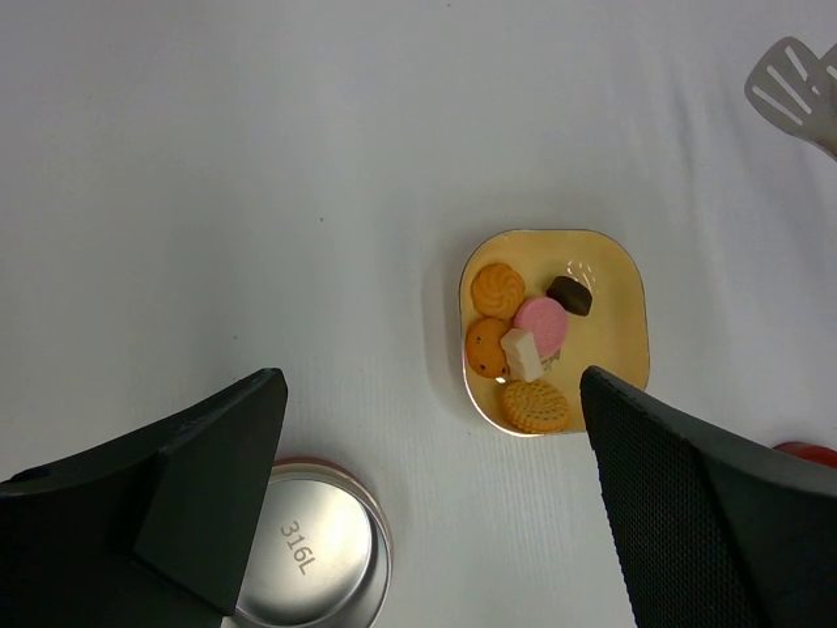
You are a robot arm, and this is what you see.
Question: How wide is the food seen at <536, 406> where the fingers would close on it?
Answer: 47 millimeters.

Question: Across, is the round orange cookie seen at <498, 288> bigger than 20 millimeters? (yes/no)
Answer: Yes.

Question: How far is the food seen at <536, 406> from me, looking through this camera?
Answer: 351 millimeters.

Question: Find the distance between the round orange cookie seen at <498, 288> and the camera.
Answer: 372 millimeters.

